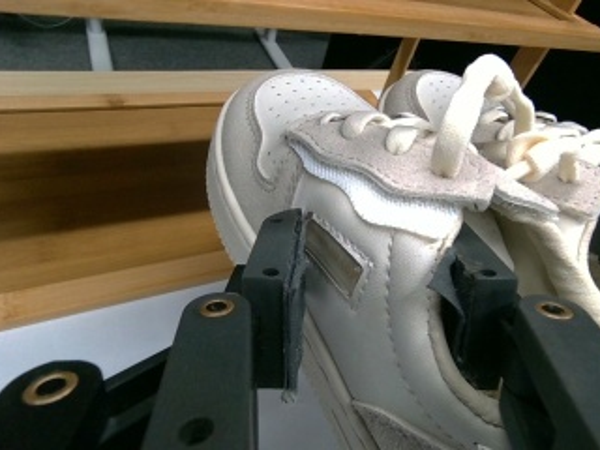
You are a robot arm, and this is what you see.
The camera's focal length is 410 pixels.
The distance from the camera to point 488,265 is 74 millimetres.
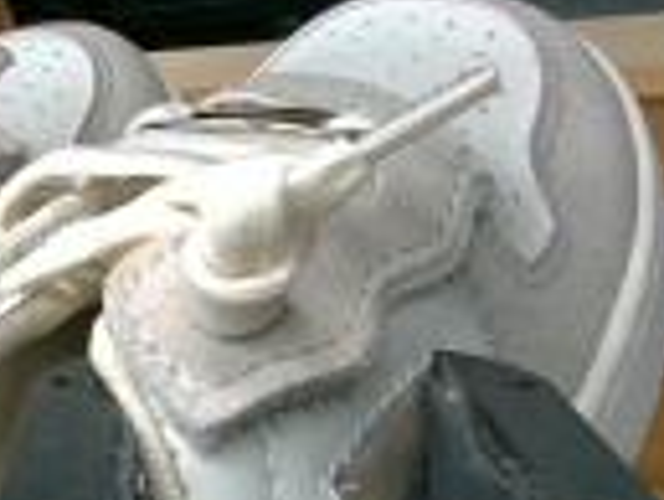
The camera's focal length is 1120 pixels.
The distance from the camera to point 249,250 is 89 millimetres.
